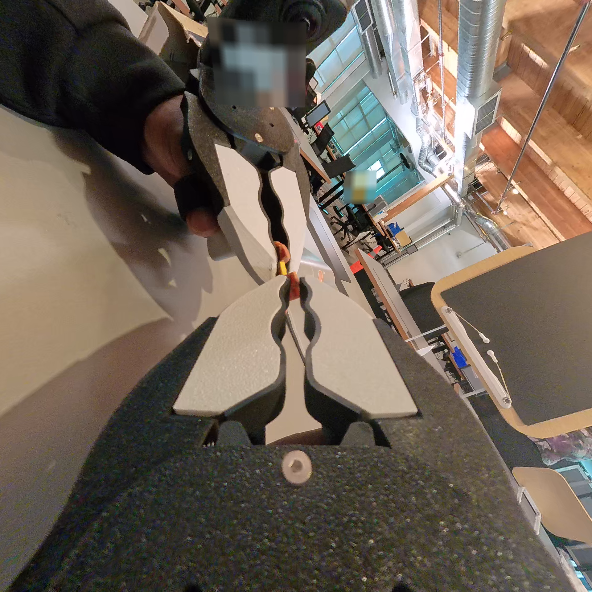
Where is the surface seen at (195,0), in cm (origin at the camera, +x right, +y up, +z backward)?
(-117.6, 345.2, -290.1)

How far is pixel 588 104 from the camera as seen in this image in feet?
9.67

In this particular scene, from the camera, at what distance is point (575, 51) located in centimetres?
246.5

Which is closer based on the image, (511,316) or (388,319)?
(511,316)

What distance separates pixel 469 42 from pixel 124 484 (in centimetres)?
436.6

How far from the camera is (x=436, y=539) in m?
0.04

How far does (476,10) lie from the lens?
240.9 centimetres

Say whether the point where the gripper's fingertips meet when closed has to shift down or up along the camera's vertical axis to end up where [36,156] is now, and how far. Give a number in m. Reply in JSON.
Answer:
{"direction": "up", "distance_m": 0.085}

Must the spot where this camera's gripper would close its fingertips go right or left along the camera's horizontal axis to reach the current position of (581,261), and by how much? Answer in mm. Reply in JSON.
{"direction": "right", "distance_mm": 577}

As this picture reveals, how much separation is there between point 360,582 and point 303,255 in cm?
35.4

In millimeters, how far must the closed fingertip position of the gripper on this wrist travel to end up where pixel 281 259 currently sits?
17

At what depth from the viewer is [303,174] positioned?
0.19 meters

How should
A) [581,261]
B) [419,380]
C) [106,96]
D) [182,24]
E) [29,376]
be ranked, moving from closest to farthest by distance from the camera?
[419,380]
[29,376]
[106,96]
[182,24]
[581,261]

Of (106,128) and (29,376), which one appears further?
(106,128)

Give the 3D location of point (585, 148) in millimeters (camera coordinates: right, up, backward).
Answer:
(3781, 1928, -3245)

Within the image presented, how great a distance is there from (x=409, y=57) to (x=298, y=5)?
687.3 centimetres

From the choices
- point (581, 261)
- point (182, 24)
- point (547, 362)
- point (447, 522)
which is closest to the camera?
point (447, 522)

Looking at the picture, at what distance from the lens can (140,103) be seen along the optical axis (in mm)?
185

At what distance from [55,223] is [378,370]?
0.20m

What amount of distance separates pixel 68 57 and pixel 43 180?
0.09m

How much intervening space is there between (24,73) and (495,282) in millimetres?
720

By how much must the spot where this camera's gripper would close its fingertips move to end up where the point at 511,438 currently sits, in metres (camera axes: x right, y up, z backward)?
(1.651, -1.101, -1.757)

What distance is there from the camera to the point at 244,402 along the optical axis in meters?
0.07

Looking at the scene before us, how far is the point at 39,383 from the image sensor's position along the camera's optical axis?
11.5cm

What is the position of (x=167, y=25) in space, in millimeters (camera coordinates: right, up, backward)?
(-164, 346, -318)

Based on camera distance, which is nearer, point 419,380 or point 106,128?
point 419,380

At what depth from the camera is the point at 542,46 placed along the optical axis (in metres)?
2.57
